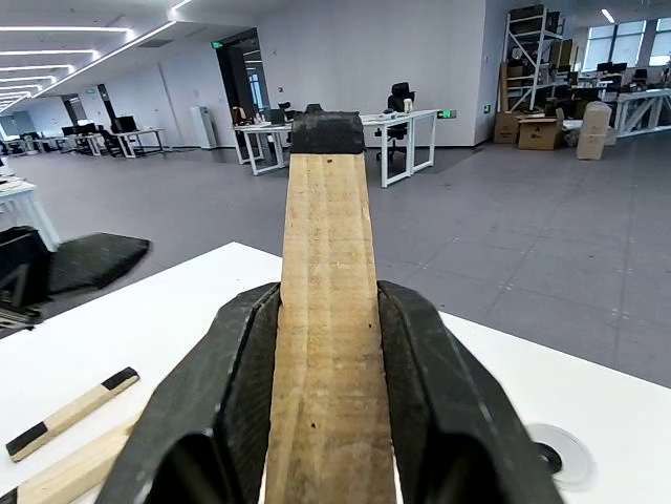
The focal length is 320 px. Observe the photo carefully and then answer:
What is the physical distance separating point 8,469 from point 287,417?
415mm

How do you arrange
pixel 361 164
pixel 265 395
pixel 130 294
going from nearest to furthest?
pixel 265 395 < pixel 361 164 < pixel 130 294

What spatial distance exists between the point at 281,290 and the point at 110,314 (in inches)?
23.00

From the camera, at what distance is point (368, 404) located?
82 millimetres

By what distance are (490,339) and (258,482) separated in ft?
1.284

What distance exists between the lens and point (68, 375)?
0.426 m

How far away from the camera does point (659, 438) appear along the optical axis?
0.882 feet

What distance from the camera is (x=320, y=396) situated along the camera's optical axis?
0.273 ft

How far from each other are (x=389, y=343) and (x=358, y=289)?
0.022m

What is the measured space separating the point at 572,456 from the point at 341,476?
298 millimetres

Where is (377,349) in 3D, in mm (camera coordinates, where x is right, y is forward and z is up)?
(13, 89, -21)

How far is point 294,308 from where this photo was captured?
96 mm

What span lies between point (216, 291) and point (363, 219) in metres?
0.519

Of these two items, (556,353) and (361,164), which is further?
(556,353)

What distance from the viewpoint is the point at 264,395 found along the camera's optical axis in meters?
0.077

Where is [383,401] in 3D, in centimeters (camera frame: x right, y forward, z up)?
(1.3, 8.2, -3.3)

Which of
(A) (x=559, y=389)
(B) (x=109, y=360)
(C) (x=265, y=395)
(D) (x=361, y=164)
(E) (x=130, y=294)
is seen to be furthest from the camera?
(E) (x=130, y=294)

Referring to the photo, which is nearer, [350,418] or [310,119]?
[350,418]

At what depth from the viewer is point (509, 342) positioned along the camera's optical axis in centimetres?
38.6

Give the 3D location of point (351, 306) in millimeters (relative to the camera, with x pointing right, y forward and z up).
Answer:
(6, 96, -10)

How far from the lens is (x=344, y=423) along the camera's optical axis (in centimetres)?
8.0

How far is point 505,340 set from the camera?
39.0cm

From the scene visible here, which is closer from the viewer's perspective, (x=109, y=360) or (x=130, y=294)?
(x=109, y=360)
